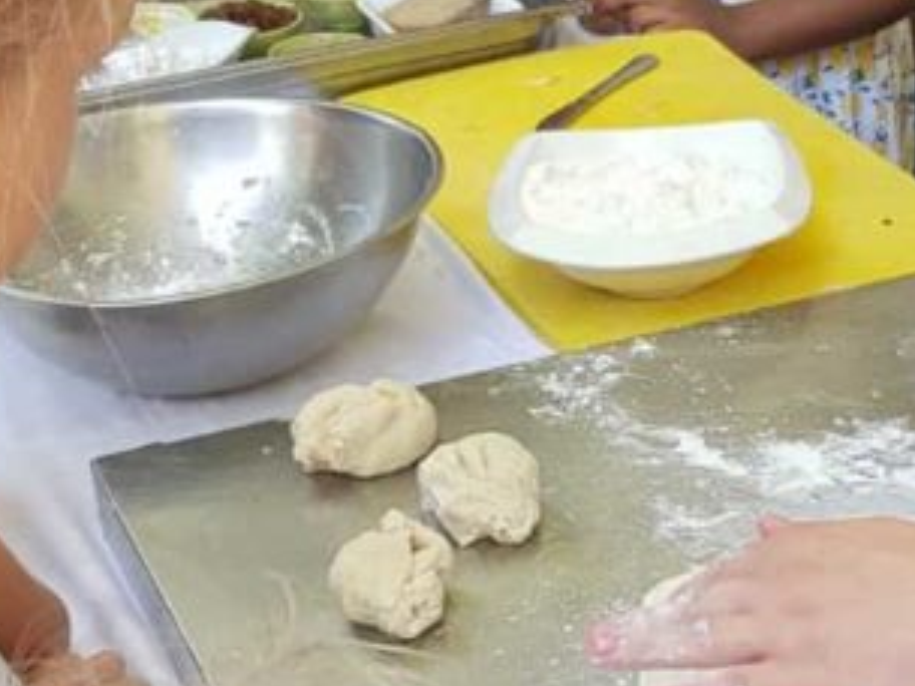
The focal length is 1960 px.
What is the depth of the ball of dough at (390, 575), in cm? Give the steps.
Opposite edges: (394, 509), (394, 641)
True span: about 7.3 cm
Span in pixels = 641 - 509 = 132 px
Distance from the camera = focal length * true span / span in pixels = 1960 * 7.3 / 132 = 108.4 cm
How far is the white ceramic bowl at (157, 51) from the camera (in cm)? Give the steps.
Opposite edges: (101, 63), (251, 36)
True span: about 14.2 cm
Span in pixels = sqrt((251 - 101)^2 + (63 - 36)^2) = 152 px
Distance from the camera = focal length * true span / span in pixels = 1960 * 14.2 / 152 = 183.1 cm
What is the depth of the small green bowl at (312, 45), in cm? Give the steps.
Opposite edges: (266, 56), (366, 37)
True span: about 9.7 cm
Span in pixels = sqrt((366 - 266)^2 + (56 - 37)^2) = 102 px
Distance from the camera = focal length * true span / span in pixels = 1960 * 9.7 / 102 = 186.4 cm
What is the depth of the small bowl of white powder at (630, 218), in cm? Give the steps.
Opposite edges: (486, 216), (813, 198)
True span: about 24.8 cm
Span in pixels = sqrt((813 - 486)^2 + (216 - 198)^2) = 327 px
Distance from the camera = focal length * true span / span in pixels = 1960 * 24.8 / 327 = 148.6 cm
